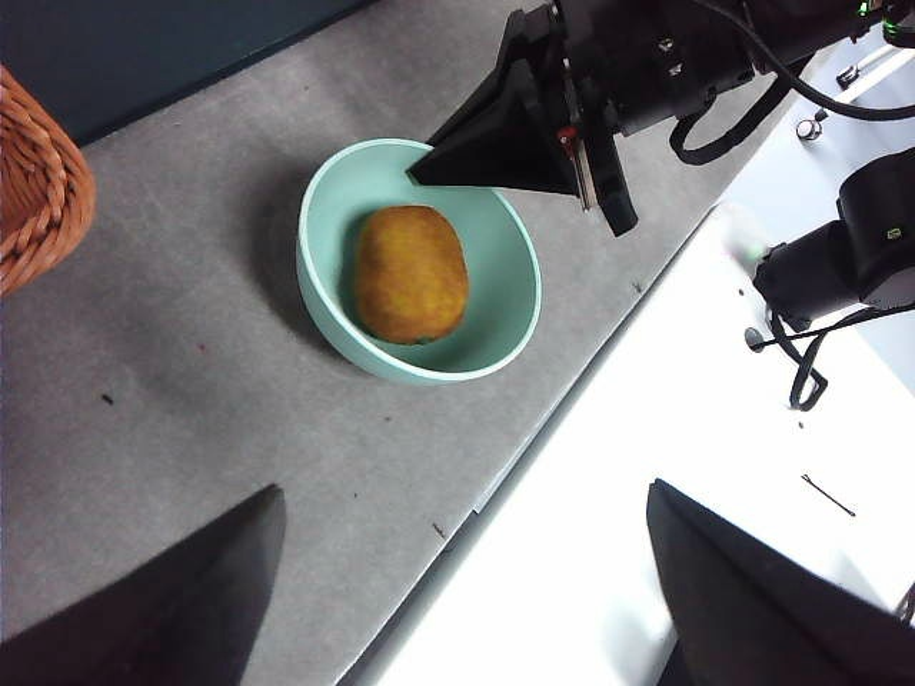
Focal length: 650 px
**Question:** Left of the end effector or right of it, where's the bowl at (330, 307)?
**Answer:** left

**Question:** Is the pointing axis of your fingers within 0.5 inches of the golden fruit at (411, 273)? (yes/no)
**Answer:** no

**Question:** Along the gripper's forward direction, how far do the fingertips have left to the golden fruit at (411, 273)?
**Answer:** 19.4 centimeters

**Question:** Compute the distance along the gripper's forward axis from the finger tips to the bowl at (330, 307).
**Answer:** 15.0 centimeters

